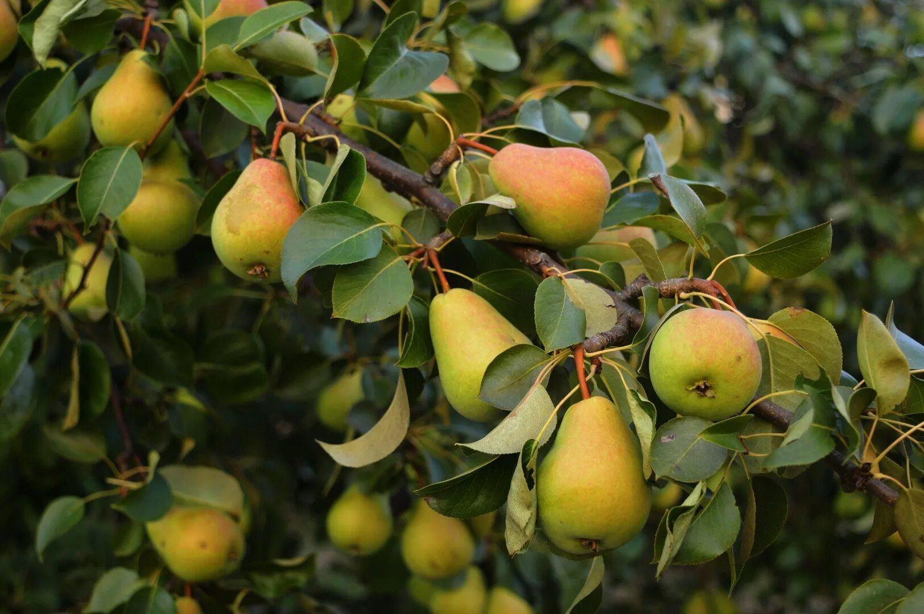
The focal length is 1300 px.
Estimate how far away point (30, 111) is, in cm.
101.3
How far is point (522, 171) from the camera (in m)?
0.870
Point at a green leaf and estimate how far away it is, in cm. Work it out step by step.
Location: (472, 489)
Edges: (429, 506), (513, 473)
Span in the image = √((513 − 429)² + (506 − 473)²) = 90 px
Physical span ≈ 5.4 cm
Distance = focal length × physical span ÷ span in the image = 1300 × 5.4 ÷ 90 = 78.0 cm
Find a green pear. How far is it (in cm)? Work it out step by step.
Location: (593, 481)
Edges: (588, 553), (597, 396)
Span in the image = √((597 − 588)² + (553 − 396)²) = 157 px
Physical span ≈ 9.2 cm
Distance = focal length × physical span ÷ span in the image = 1300 × 9.2 ÷ 157 = 76.2 cm
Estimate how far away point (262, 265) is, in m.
0.864
